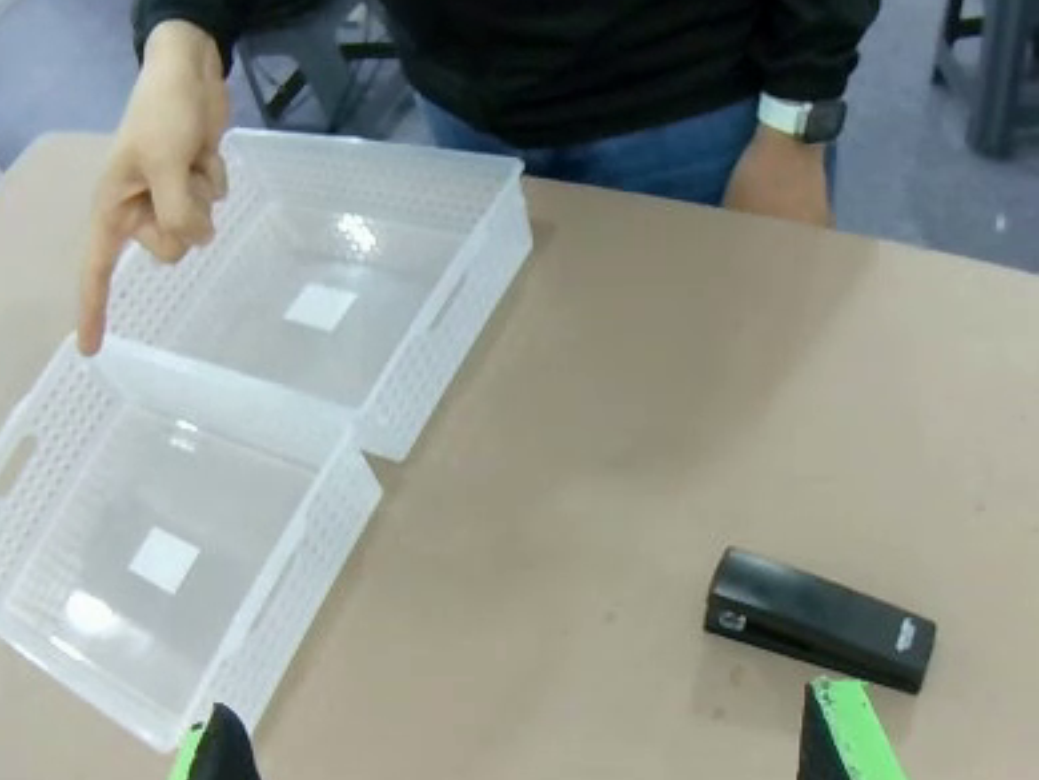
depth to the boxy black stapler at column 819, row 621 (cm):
45.3
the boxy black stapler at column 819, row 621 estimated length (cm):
11.3
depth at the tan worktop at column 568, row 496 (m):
0.565
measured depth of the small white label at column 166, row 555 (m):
0.602
